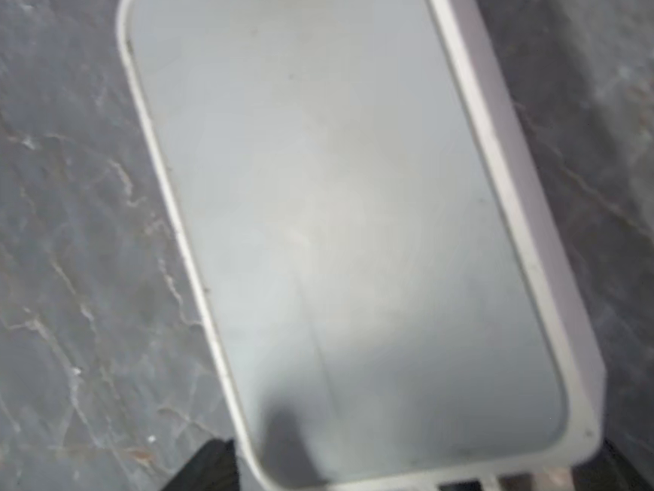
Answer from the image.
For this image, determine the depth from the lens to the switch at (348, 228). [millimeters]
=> 88mm
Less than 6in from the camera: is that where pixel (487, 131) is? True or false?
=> True
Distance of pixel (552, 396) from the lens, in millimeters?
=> 74mm
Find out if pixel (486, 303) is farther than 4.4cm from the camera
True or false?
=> True
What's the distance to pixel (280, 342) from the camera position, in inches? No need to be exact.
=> 4in
